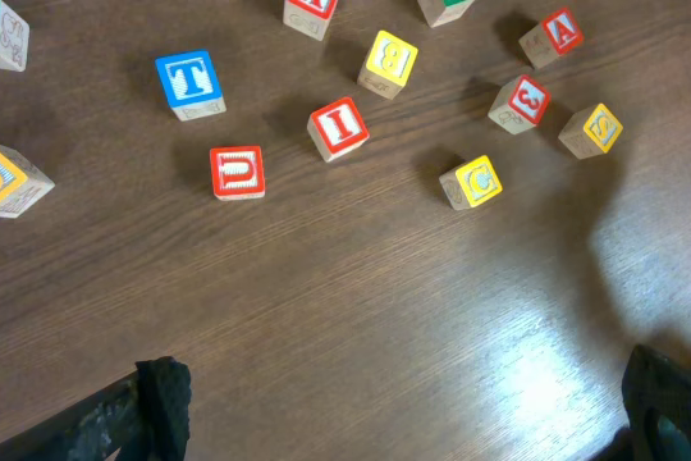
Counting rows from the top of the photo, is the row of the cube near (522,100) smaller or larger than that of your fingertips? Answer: smaller
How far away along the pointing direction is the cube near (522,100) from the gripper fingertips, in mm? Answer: around 259 millimetres
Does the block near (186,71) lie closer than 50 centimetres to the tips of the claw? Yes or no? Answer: yes
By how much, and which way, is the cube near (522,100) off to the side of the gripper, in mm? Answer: right by 99 millimetres
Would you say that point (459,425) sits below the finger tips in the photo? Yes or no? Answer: yes
